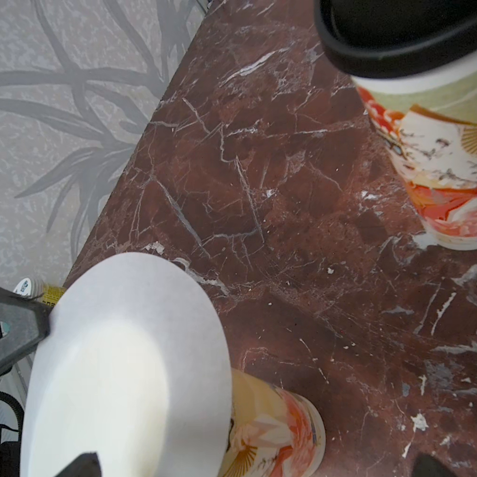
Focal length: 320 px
Hooking the cup seen at (454,67) and towing it rightward across the picture would take it which way, toward the centre or away from the centre?
A: toward the centre
B: away from the centre
Answer: B: away from the centre
Which word, left or right, makes 'the cup seen at (454,67) is not to the ___ of the gripper' true from the camera's view?
A: left
B: right
Answer: A: left
